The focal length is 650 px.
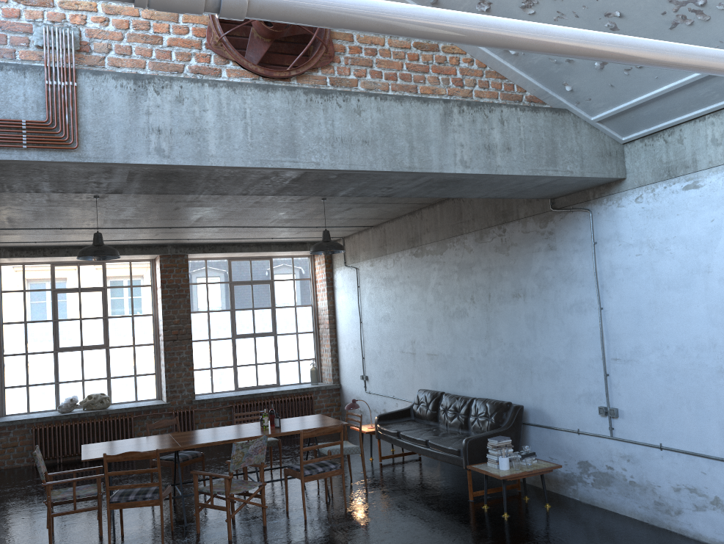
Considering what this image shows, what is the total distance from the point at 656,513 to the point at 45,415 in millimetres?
10269

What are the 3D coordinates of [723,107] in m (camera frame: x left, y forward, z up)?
(-3.06, 5.51, 1.39)

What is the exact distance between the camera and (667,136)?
239 inches

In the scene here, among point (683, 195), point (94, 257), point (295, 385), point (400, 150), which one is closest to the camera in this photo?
point (400, 150)

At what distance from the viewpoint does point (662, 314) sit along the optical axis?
244 inches

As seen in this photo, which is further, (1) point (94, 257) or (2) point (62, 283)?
(2) point (62, 283)

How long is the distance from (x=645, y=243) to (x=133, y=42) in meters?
4.92

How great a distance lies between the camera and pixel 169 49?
494 cm

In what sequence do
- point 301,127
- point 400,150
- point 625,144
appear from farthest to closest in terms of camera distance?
point 625,144 > point 400,150 > point 301,127

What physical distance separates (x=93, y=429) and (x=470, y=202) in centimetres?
808

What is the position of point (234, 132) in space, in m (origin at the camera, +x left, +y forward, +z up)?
(0.98, 4.97, 1.07)

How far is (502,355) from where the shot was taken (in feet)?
28.1

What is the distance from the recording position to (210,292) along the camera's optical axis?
13839 millimetres

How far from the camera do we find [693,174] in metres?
5.83

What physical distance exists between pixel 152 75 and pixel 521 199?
4.87 meters

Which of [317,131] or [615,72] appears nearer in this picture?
[317,131]

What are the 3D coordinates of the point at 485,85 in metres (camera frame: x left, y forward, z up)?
(-1.15, 6.07, 1.74)

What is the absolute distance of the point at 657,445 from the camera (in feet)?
20.7

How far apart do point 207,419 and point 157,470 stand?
6.14 m

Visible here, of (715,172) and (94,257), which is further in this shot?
(94,257)

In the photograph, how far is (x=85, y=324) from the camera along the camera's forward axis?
12809 millimetres

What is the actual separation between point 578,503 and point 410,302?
450cm

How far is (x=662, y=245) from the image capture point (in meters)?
6.17
